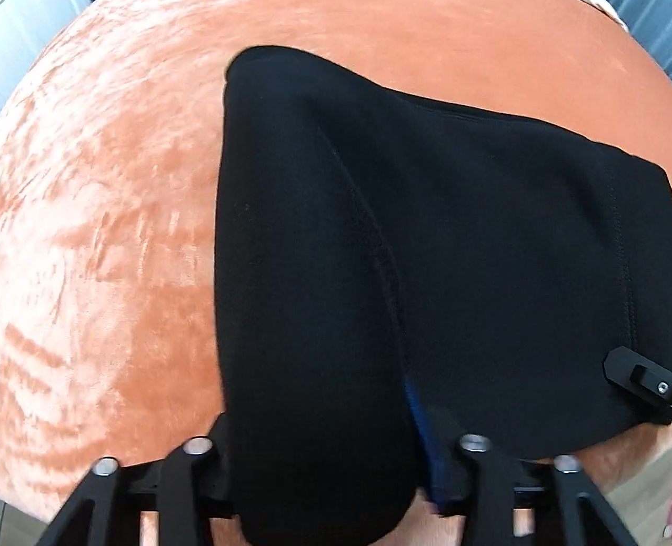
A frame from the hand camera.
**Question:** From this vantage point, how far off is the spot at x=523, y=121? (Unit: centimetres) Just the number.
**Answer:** 21.5

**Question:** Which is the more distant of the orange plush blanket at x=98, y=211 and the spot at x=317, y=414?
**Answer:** orange plush blanket at x=98, y=211

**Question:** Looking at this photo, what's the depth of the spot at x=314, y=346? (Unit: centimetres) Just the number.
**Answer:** 8.7

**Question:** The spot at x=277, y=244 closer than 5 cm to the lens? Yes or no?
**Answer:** No.

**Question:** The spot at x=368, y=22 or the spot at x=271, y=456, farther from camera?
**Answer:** spot at x=368, y=22

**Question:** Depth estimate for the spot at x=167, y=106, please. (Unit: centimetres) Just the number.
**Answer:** 22.6

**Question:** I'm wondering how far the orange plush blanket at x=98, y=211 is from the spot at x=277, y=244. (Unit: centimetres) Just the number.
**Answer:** 17.9

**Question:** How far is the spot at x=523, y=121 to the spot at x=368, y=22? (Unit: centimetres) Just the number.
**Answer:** 20.3

